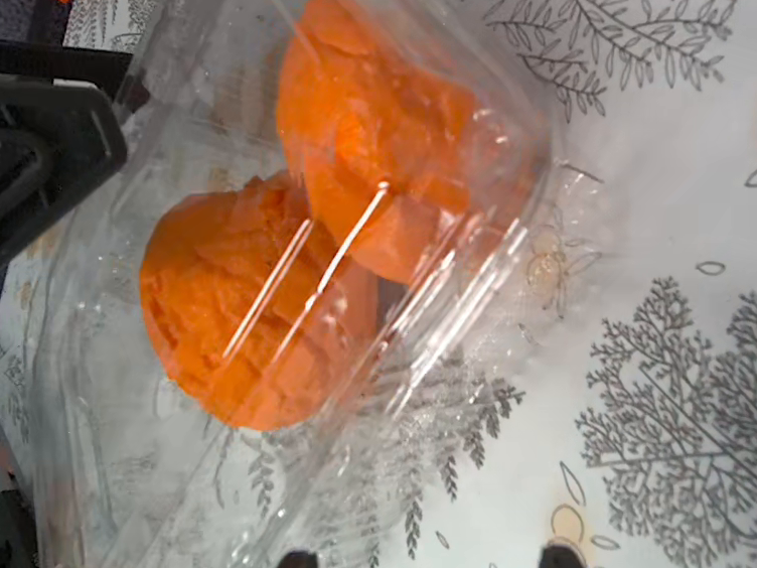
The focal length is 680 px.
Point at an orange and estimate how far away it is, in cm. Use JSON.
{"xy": [258, 315], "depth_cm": 16.9}
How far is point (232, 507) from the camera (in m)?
0.243
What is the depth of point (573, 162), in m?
0.164
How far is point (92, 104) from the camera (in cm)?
13.0
